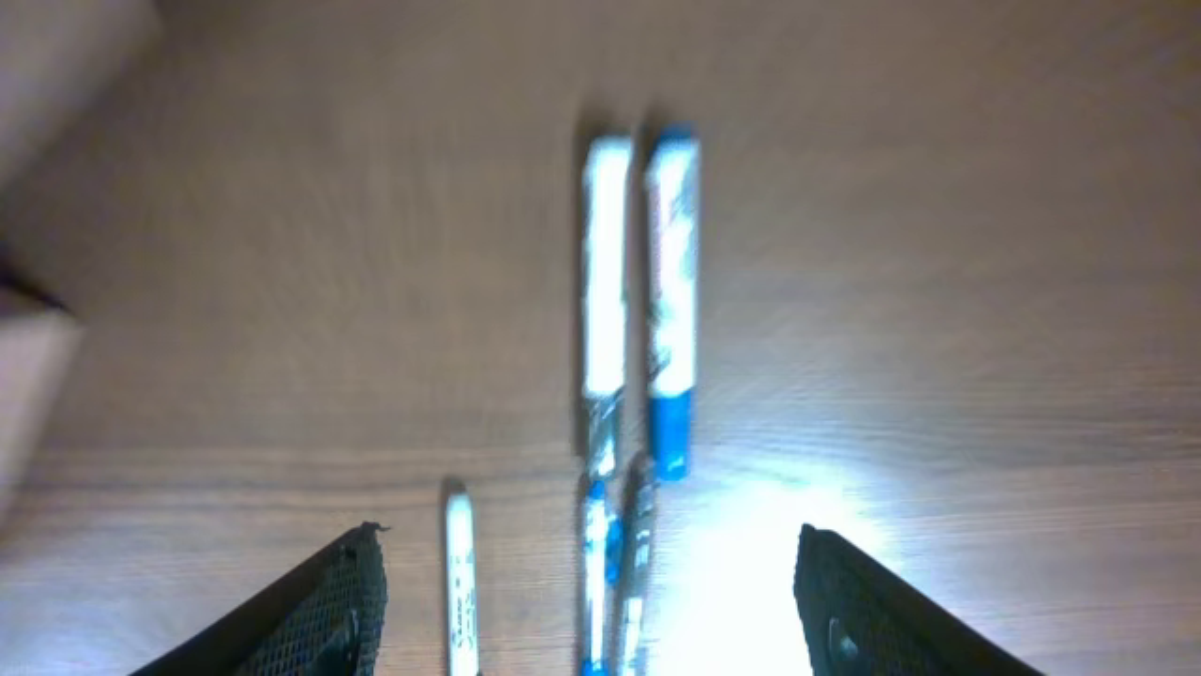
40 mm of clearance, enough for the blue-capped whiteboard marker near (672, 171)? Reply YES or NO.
YES.
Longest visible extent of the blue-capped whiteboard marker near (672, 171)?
142 mm.
